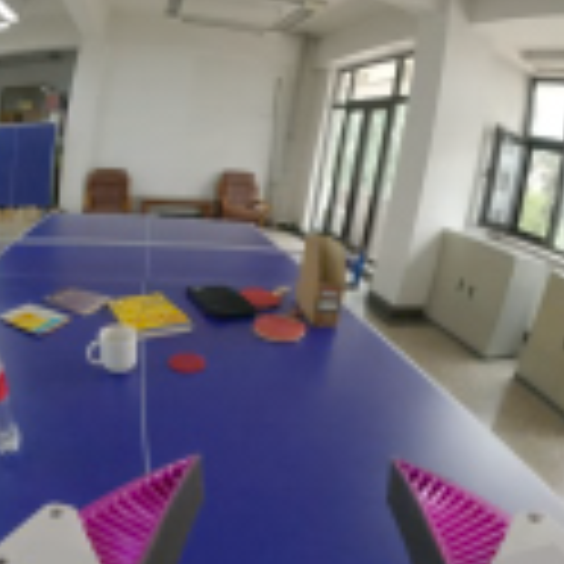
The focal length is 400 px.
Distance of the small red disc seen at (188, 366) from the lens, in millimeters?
930 millimeters
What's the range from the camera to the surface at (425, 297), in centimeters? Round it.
382 centimeters
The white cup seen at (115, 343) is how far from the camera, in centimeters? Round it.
82 centimeters
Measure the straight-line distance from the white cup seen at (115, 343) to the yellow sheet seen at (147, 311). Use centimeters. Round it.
35 centimeters
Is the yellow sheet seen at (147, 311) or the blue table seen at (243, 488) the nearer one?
The blue table
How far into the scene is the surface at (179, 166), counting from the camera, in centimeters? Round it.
656 centimeters
